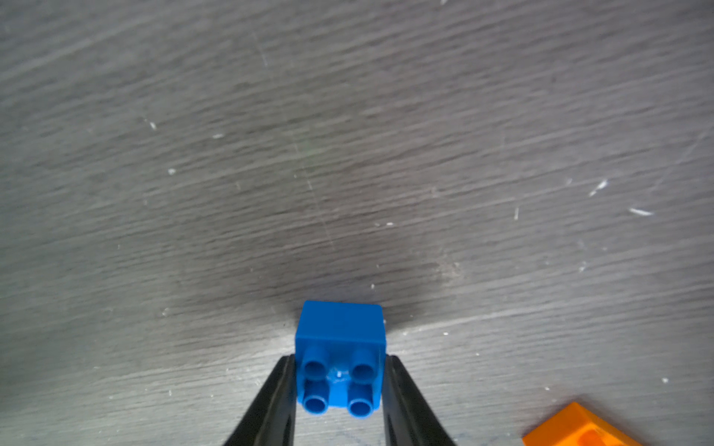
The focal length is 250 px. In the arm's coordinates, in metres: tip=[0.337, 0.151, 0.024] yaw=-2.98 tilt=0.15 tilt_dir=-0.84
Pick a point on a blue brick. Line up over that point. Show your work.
Blue brick: at (340, 336)
Going straight down, the gripper lands at: (349, 366)
Gap right in the picture ≈ -0.003 m
Gap up in the picture ≈ 0.017 m
Picture right, in the arm's axes = (cos(yaw), sin(yaw)) = (cos(-2.98), sin(-2.98)) = (-0.987, -0.161)
Picture up, in the arm's axes = (-sin(yaw), cos(yaw)) = (0.161, -0.987)
Move = gap right · picture right + gap up · picture up = -0.003 · (-0.987, -0.161) + 0.017 · (0.161, -0.987) = (0.006, -0.016) m
Target = tip + move = (0.337, 0.151) + (0.006, -0.016) = (0.343, 0.135) m
Distance to move = √(0.006² + (-0.016)²) = 0.017 m
Lined up to begin with (within 0.02 m)? 0.017 < 0.02, so yes
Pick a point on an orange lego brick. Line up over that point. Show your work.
Orange lego brick: at (573, 428)
Going straight down, the gripper lands at: (349, 366)
Gap right in the picture ≈ 0.097 m
Gap up in the picture ≈ -0.033 m
Picture right, in the arm's axes = (cos(yaw), sin(yaw)) = (cos(-2.98), sin(-2.98)) = (-0.987, -0.161)
Picture up, in the arm's axes = (-sin(yaw), cos(yaw)) = (0.161, -0.987)
Move = gap right · picture right + gap up · picture up = 0.097 · (-0.987, -0.161) + (-0.033) · (0.161, -0.987) = (-0.101, 0.017) m
Target = tip + move = (0.337, 0.151) + (-0.101, 0.017) = (0.236, 0.168) m
Distance to move = √((-0.101)² + 0.017²) = 0.102 m
Lined up to begin with (within 0.02 m)? 0.102 ≥ 0.02, so no
